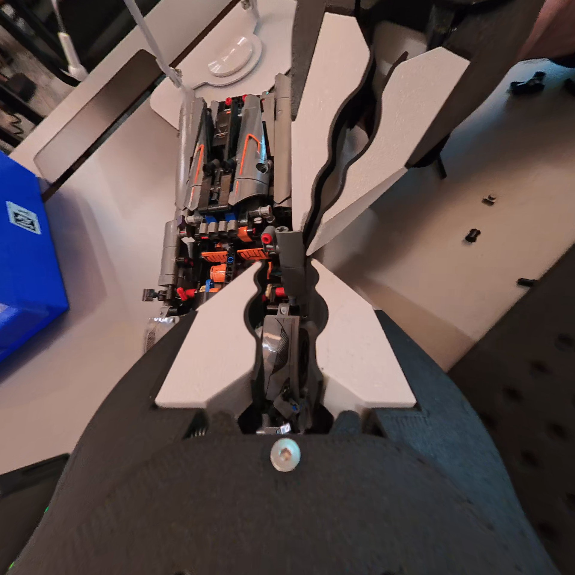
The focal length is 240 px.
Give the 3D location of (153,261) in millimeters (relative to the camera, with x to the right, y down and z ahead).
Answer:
(-149, -28, 268)

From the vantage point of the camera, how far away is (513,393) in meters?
0.14

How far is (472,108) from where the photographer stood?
3.83 inches

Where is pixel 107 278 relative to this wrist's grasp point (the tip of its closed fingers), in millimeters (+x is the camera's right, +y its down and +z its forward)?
(-209, 5, 129)

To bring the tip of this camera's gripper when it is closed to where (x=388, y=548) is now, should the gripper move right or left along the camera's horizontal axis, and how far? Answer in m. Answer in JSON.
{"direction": "right", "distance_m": 0.016}

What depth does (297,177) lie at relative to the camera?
12.7 cm

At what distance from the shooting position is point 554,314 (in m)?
0.15

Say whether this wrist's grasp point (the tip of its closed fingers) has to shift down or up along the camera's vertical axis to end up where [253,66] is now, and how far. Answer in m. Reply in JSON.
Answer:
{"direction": "up", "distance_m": 0.258}

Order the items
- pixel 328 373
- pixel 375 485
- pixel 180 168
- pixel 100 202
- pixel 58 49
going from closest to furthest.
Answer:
pixel 375 485 < pixel 328 373 < pixel 180 168 < pixel 100 202 < pixel 58 49

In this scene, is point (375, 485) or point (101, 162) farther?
point (101, 162)

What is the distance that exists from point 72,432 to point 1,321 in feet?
0.41

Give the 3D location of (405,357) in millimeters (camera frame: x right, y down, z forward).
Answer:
(36, 22, 75)

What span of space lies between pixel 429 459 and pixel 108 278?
13.10 inches

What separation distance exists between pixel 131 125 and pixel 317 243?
0.38 metres

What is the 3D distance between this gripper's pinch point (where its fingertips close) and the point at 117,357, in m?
0.22

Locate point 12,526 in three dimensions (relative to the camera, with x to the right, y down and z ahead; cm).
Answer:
(-21.9, 19.0, 19.2)

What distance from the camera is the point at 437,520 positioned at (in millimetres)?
41

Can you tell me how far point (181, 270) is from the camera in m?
0.20

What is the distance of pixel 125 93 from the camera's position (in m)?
0.37

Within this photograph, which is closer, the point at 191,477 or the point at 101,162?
the point at 191,477

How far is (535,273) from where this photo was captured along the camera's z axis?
17.0 centimetres

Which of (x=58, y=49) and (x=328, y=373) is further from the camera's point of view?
(x=58, y=49)

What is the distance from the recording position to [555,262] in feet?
0.55

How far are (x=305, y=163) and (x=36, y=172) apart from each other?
499mm

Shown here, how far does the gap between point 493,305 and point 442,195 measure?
9.7 cm

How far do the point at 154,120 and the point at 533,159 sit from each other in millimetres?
426

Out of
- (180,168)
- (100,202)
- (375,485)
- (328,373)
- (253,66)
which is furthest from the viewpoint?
(100,202)
